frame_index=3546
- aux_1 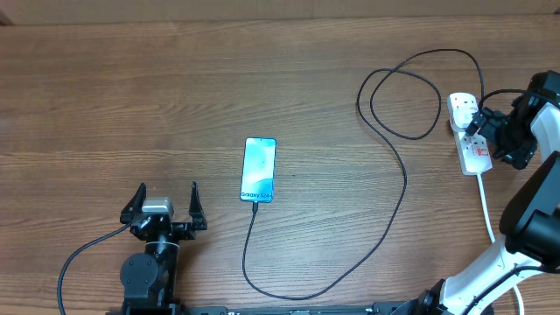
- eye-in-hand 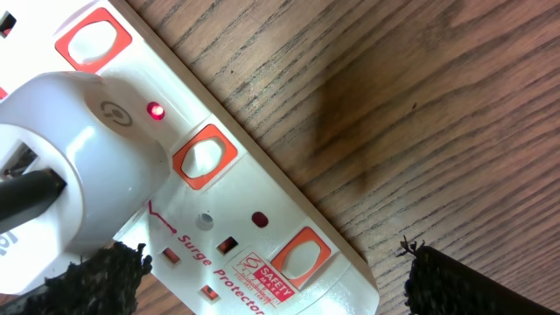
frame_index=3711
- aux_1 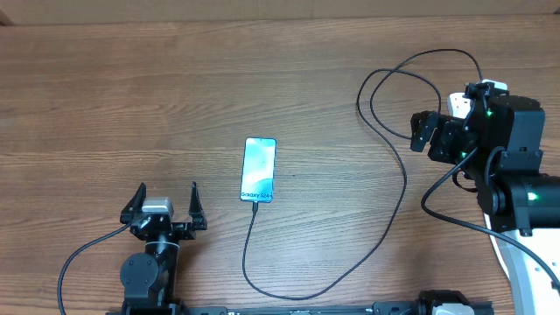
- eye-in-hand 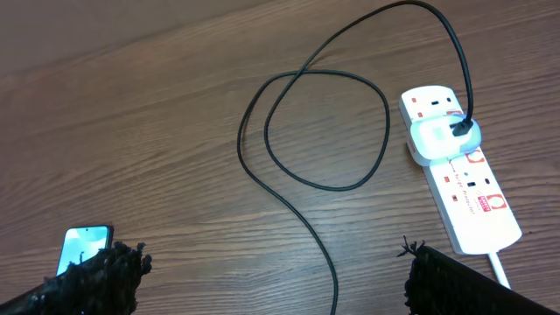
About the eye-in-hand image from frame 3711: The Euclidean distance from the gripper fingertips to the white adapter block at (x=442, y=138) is 281 mm.
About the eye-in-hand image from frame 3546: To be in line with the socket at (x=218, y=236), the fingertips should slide 23 mm left.
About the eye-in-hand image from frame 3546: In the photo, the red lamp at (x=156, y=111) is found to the left of the gripper.
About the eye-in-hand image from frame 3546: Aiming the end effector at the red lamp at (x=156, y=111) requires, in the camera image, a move up.
